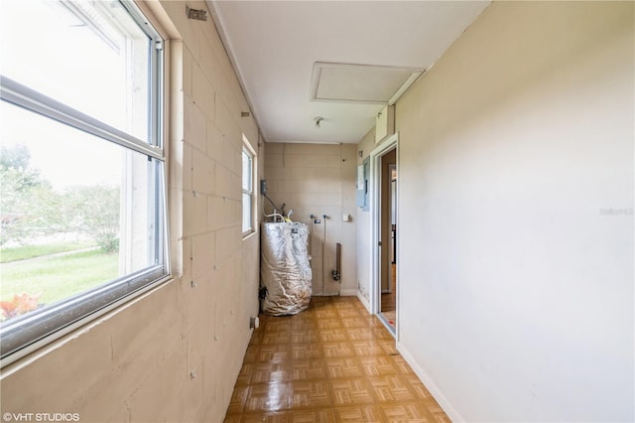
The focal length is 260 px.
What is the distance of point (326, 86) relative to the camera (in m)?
2.08

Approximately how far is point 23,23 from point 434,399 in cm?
246

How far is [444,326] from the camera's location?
168cm

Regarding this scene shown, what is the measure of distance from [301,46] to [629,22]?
4.56 feet

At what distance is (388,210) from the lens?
12.6 feet

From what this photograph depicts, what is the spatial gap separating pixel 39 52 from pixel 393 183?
14.6ft

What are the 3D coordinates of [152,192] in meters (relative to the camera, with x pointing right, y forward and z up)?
(-0.60, 0.95, 0.07)

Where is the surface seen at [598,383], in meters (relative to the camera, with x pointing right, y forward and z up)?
(0.89, 0.83, -0.55)

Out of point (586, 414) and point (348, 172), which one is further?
point (348, 172)

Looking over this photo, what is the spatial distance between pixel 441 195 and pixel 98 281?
1751mm

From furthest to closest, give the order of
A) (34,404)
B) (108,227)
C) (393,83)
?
(393,83), (108,227), (34,404)

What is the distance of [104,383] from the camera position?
2.02 feet

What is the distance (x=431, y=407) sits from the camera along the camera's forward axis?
1695 millimetres

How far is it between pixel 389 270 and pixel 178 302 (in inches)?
134

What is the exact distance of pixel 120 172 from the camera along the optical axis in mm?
797

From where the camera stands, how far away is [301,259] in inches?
131

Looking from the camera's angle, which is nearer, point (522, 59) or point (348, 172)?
point (522, 59)

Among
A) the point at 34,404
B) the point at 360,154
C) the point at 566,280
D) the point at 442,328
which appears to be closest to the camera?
the point at 34,404

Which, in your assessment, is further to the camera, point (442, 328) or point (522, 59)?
point (442, 328)

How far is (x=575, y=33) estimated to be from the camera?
0.89 meters

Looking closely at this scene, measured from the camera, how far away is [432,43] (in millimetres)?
1561

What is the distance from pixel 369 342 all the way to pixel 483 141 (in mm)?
2060

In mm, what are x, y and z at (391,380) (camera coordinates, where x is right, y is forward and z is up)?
(556, 1967, -1273)
